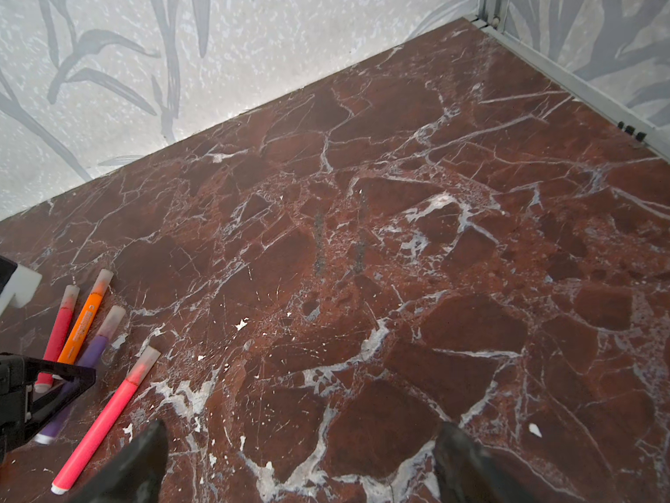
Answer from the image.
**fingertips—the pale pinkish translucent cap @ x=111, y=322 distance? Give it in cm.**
Around 34.1 cm.

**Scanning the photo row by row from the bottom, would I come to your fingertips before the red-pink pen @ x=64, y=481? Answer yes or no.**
No.

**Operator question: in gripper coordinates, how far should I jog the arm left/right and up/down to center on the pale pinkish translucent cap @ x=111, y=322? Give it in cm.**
21.8 cm left, then 12.8 cm down.

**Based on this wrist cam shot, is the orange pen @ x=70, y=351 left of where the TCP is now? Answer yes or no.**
Yes.

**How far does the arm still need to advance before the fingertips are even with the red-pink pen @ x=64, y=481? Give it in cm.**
Around 9.4 cm.

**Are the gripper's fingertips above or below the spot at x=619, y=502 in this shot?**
Above.

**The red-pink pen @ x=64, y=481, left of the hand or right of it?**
Left.

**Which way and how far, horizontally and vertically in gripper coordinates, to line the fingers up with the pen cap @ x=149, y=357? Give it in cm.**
15.0 cm left, then 12.9 cm down.

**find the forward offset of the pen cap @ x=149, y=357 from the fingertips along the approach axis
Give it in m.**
Around 0.173 m.

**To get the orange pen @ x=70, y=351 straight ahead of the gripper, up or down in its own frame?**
Down.

